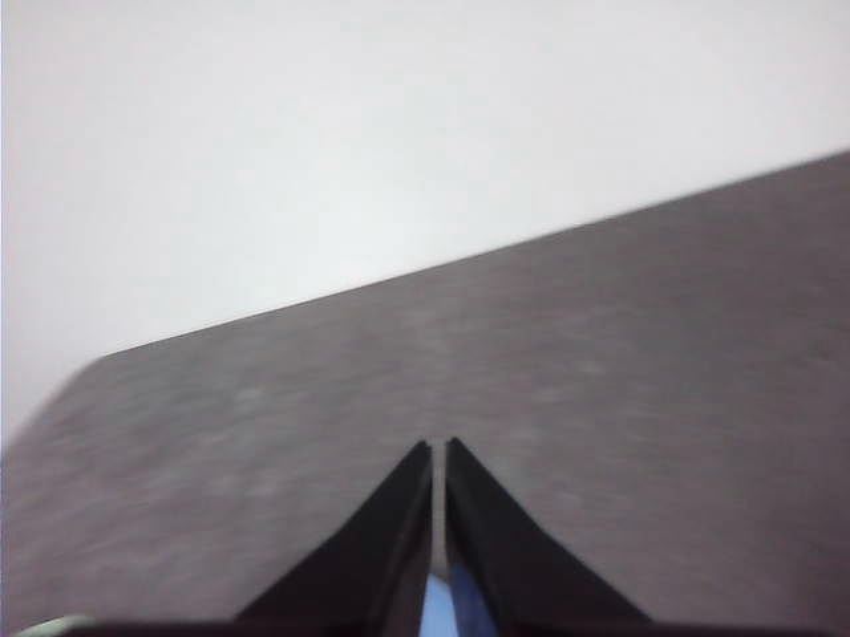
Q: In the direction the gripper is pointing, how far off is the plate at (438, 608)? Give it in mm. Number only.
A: 186
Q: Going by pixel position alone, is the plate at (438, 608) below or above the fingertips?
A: below
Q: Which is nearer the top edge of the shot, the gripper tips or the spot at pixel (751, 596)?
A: the gripper tips
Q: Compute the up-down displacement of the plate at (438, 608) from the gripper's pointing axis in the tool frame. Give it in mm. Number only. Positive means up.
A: -240
